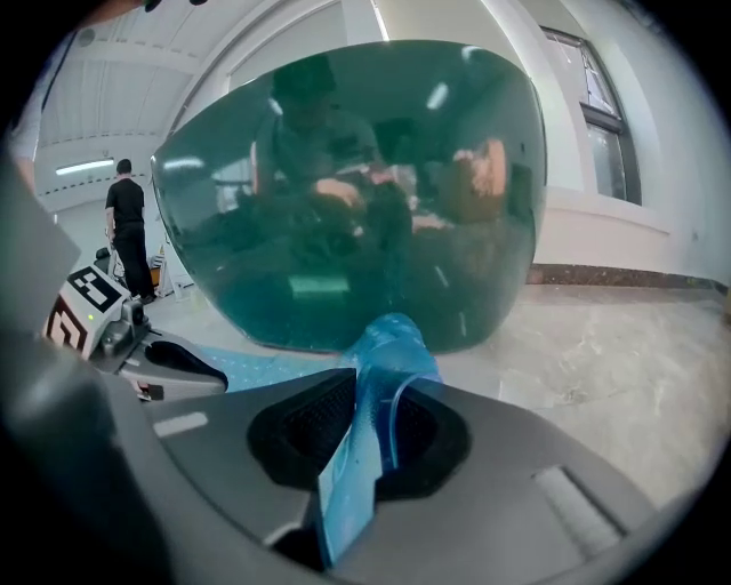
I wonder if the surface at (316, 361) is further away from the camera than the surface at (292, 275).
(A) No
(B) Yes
(B) Yes

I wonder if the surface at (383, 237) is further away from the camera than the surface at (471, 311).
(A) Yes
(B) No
(B) No

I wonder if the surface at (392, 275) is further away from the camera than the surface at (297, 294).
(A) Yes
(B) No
(B) No

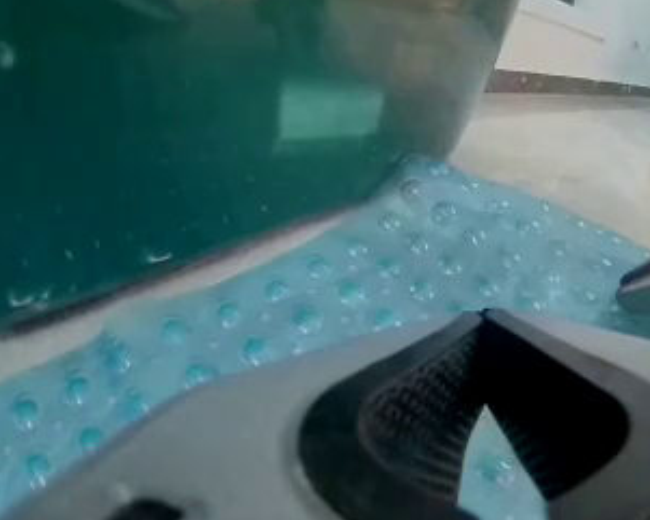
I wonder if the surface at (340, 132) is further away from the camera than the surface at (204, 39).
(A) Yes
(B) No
(A) Yes

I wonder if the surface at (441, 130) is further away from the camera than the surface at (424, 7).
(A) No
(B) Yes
(B) Yes

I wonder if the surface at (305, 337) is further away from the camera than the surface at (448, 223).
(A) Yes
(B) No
(B) No

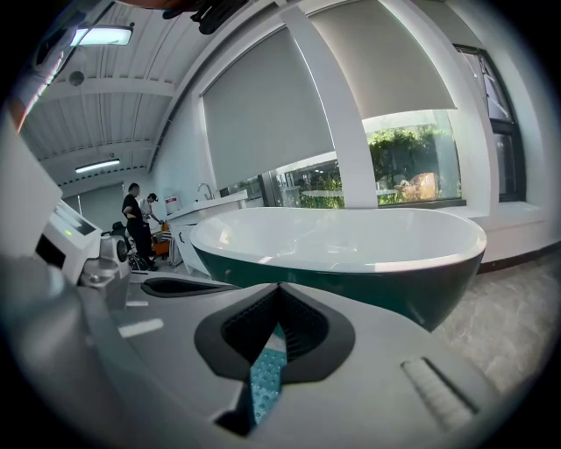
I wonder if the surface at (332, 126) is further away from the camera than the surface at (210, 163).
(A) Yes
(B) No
(B) No

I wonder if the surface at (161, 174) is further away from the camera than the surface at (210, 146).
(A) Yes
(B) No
(A) Yes

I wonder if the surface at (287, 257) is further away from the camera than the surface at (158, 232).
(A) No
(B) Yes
(A) No

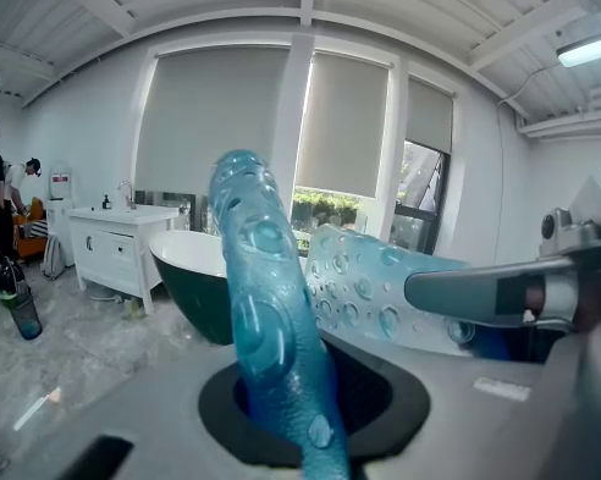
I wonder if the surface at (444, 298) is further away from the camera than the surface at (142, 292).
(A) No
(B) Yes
(A) No

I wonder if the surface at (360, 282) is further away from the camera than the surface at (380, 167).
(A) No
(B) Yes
(A) No

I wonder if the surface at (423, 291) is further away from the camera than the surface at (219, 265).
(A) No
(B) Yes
(A) No

